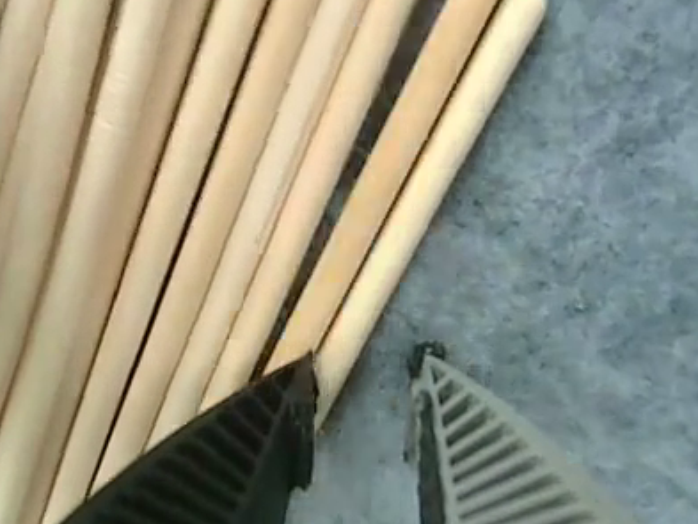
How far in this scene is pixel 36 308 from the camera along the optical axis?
0.386ft

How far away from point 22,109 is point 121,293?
0.03 metres

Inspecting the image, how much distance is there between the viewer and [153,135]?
0.353 feet

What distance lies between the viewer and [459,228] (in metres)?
0.11

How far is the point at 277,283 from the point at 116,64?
0.04 meters

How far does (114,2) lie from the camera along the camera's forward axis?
102mm

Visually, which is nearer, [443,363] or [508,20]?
[508,20]

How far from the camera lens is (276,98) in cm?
10.5

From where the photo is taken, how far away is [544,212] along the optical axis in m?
0.11

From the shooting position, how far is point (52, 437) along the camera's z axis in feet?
0.42

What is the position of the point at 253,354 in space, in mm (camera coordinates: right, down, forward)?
(-14, 14, 120)

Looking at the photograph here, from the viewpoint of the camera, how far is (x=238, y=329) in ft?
0.39

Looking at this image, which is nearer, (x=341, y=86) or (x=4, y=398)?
(x=341, y=86)

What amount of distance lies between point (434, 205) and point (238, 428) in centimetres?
4.1

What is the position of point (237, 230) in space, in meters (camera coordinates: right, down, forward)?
(-0.016, -0.004, 0.112)

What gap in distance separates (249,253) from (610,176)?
0.165ft

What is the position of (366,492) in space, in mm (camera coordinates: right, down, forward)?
(3, 37, 131)

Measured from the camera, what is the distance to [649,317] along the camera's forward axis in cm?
11.4

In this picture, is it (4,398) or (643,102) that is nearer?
(643,102)

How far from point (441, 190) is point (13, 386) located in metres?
0.07
